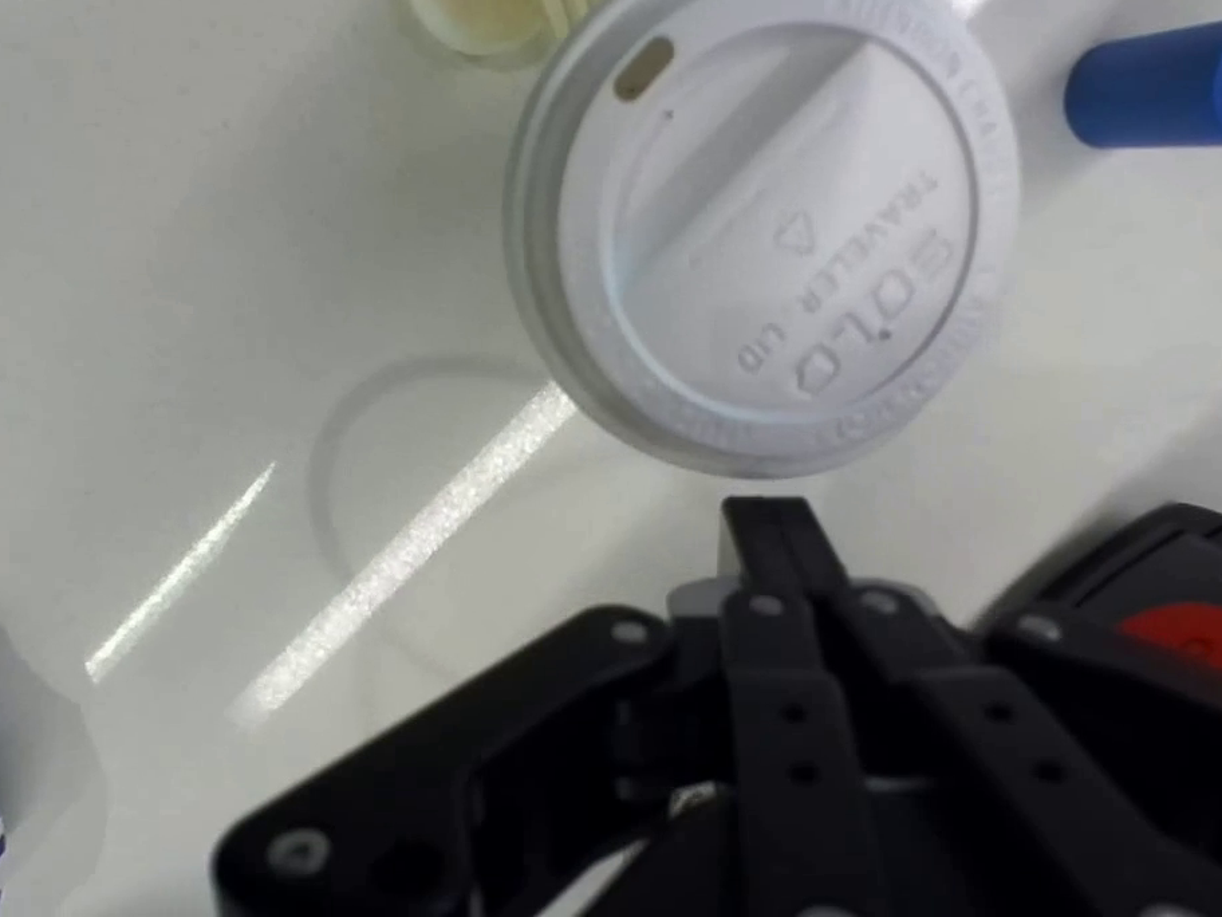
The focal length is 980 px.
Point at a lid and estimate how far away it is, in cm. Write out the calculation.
Location: (764, 184)
Opposite edges: (507, 213), (1016, 213)
Size in pixels = 1016 - 507 = 509 px
Actual size ~ 8.0 cm
Distance = focal length * actual size / size in pixels = 980 * 8.0 / 509 = 15.4 cm
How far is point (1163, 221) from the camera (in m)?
0.30
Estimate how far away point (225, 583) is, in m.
0.29
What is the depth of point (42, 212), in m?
0.26
